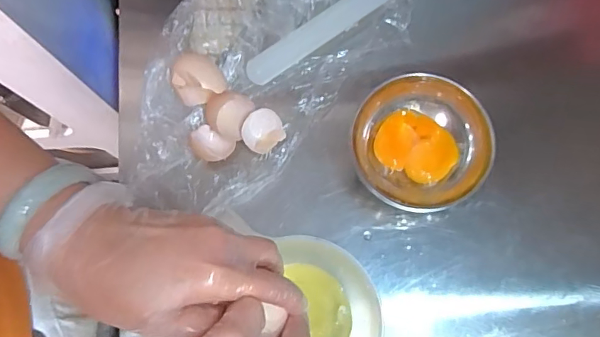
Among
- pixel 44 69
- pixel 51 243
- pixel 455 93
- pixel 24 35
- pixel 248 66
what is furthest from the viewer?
pixel 44 69

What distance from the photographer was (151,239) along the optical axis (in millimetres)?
266

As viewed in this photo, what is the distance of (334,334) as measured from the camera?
0.403 m

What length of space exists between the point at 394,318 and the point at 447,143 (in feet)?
0.525

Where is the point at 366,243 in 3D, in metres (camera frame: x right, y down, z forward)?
(0.059, 0.066, 0.433)

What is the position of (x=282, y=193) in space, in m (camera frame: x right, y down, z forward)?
(-0.016, 0.023, 0.445)

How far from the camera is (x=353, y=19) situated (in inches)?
18.86

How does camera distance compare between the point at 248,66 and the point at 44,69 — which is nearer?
the point at 248,66

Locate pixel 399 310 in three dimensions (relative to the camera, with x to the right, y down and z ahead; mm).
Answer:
(86, 123, 424)

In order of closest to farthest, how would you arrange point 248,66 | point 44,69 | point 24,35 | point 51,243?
1. point 51,243
2. point 248,66
3. point 24,35
4. point 44,69

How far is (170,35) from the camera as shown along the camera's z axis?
1.458 feet

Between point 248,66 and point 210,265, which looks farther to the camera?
point 248,66

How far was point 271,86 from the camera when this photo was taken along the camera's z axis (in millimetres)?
469

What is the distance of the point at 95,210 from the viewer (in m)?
0.266

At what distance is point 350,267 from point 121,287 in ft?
0.580

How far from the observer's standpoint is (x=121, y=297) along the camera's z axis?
25.5 centimetres

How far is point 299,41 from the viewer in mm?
469

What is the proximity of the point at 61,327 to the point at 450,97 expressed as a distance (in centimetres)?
33.9

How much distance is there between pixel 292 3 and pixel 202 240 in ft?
0.955

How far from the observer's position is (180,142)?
44.9cm

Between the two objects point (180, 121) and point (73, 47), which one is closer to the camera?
point (180, 121)

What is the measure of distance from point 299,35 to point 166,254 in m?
0.280

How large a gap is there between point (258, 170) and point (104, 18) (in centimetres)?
45.3
